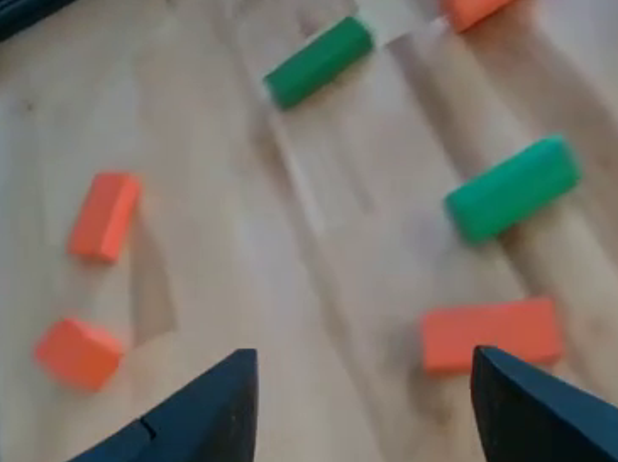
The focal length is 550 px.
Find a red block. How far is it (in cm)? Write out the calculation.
Pixel: (495, 334)
Opposite edges: (421, 344), (562, 329)
Size in pixels = √((562 − 421)² + (344 − 329)²) = 142 px
Actual size ≈ 6.4 cm
Depth = focal length × actual size / size in pixels = 550 × 6.4 / 142 = 24.8 cm
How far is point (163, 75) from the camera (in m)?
0.42
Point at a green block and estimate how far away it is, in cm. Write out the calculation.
Pixel: (512, 185)
Opposite edges: (454, 226), (572, 154)
Size in pixels = √((572 − 454)² + (226 − 154)²) = 138 px
Actual size ≈ 6.8 cm
Depth = focal length × actual size / size in pixels = 550 × 6.8 / 138 = 27.1 cm
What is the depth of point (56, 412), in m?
0.32
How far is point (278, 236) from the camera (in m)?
0.33
